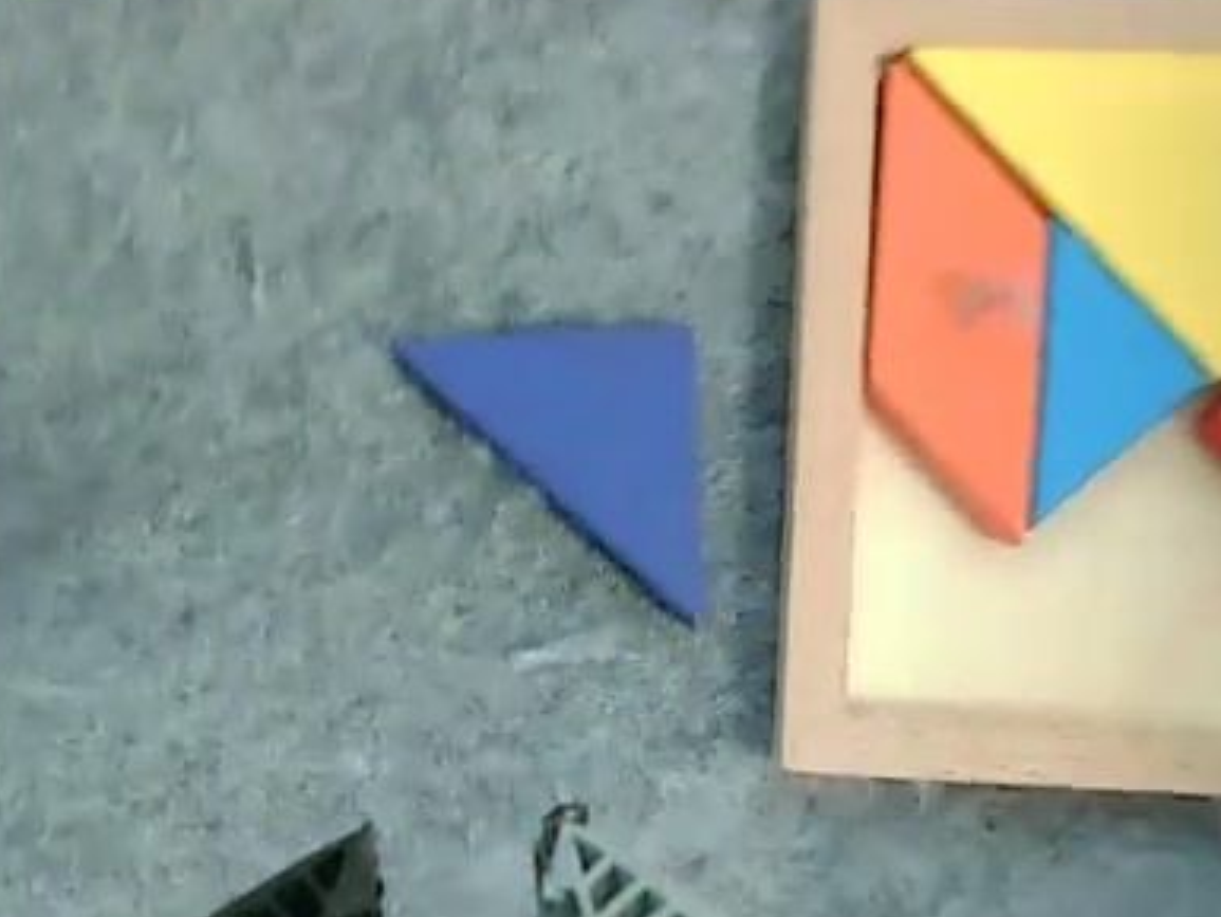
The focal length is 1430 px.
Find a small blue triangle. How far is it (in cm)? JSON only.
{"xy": [1121, 376], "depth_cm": 21.7}
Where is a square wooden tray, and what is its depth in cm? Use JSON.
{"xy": [1165, 645], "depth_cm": 22.4}
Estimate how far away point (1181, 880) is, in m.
0.227
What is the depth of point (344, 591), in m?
0.237
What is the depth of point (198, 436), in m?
0.239
